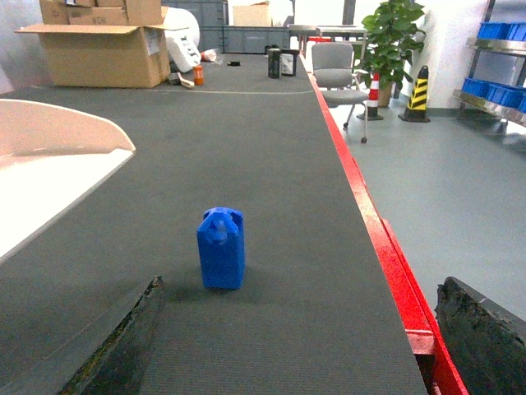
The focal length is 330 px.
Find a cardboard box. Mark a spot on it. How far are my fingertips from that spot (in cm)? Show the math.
Where the fingertips would meet: at (296, 279), depth ~ 10.1 cm
Cardboard box: at (99, 16), depth ~ 135.5 cm
Forward = object depth - fingertip depth = 135.5 - 10.1 = 125.4 cm
Right of the fingertips ~ -70.1 cm
Down from the fingertips ~ -80.6 cm
Distance = sqrt(forward**2 + right**2 + down**2) = sqrt(125.4**2 + (-70.1)**2 + (-80.6)**2) = 164.7 cm
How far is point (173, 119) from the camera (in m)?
1.057
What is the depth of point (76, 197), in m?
0.302
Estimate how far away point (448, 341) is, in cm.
10.1
